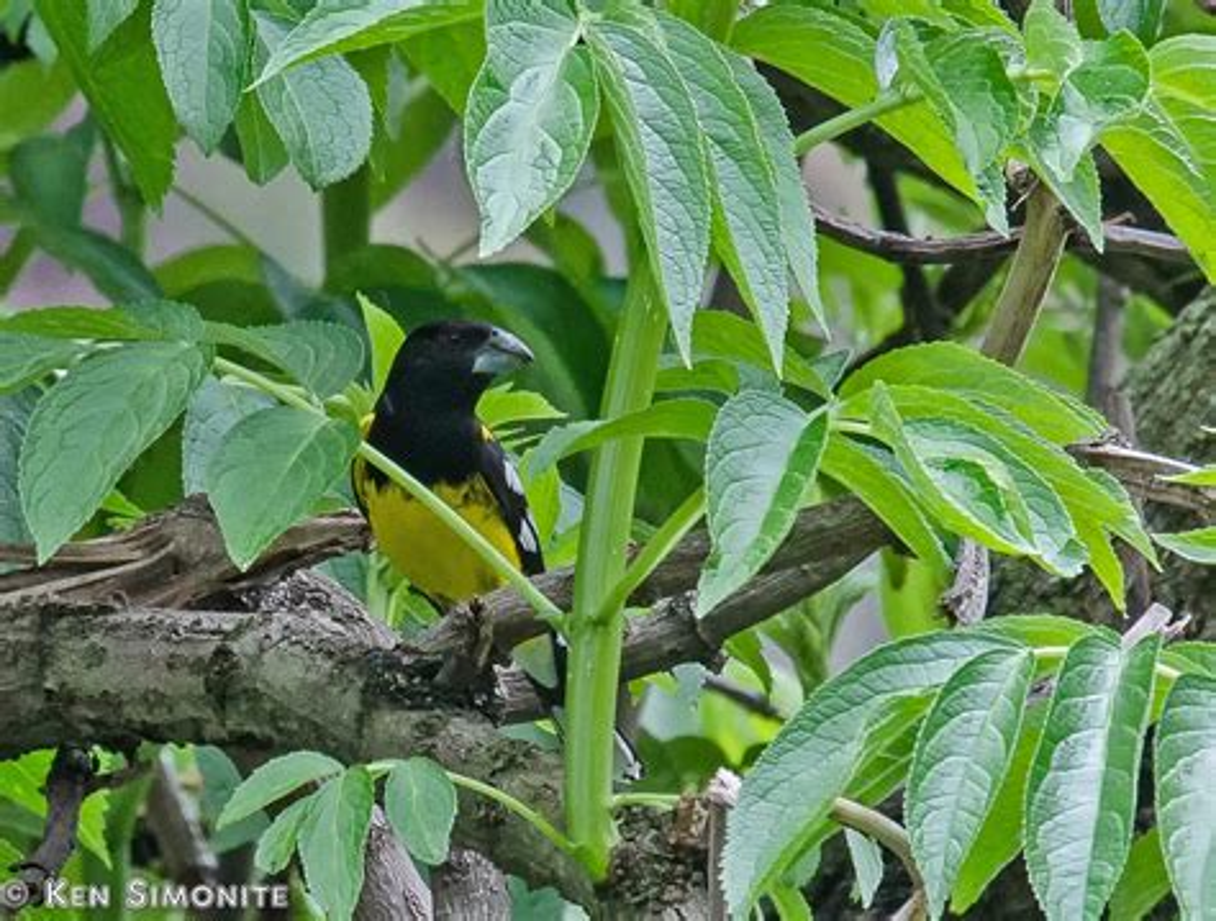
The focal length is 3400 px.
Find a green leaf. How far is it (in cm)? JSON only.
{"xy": [737, 178], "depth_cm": 119.9}
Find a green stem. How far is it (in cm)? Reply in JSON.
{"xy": [606, 573], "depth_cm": 130.9}
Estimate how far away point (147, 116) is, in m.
1.450
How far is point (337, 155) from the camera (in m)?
1.338
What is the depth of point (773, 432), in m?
1.208
